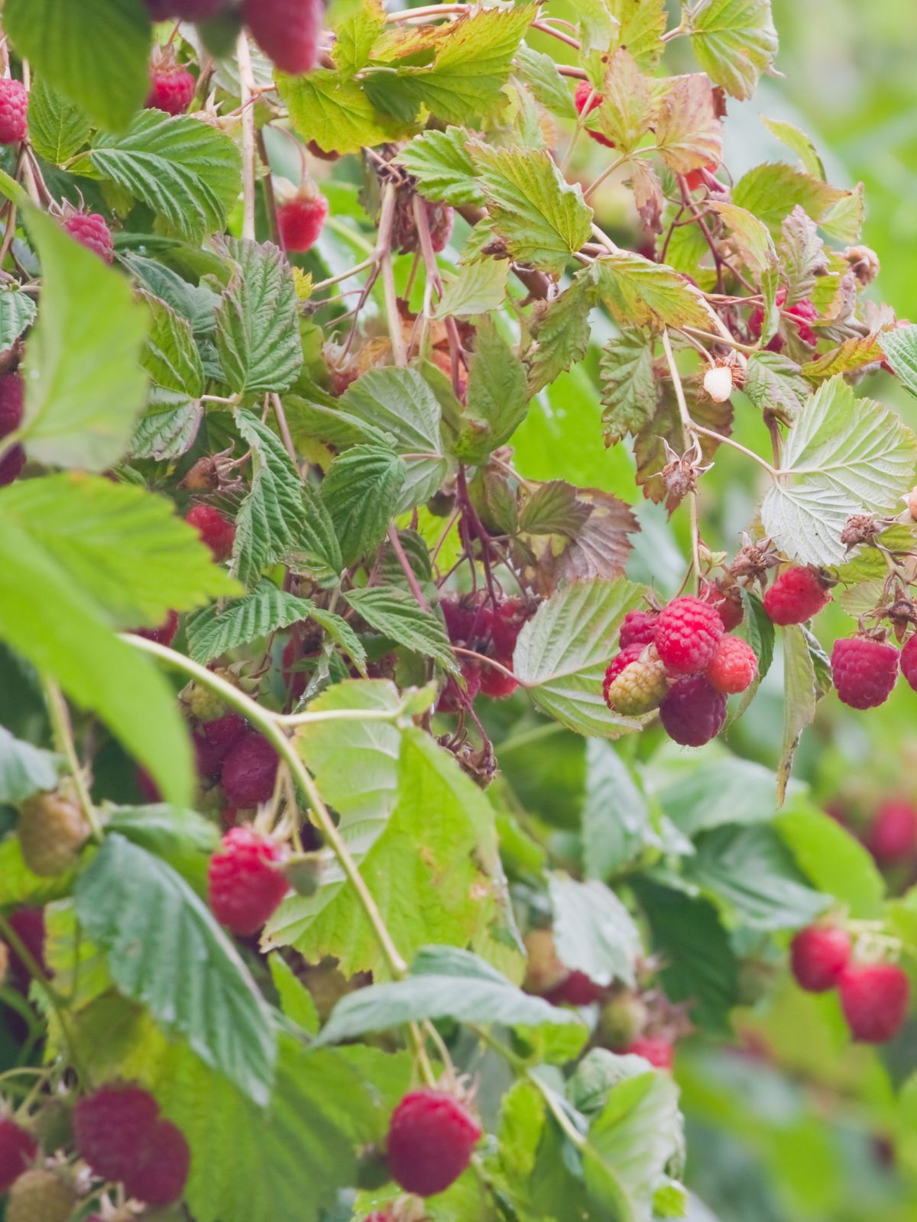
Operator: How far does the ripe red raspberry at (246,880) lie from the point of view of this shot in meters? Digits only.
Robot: 0.438
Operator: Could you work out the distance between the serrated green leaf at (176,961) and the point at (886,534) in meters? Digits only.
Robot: 0.192
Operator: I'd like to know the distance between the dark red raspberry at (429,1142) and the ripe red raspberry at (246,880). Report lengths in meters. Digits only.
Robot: 0.066
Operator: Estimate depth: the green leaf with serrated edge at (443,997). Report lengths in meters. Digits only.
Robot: 0.431
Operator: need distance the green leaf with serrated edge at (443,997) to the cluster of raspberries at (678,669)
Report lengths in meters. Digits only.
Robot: 0.095
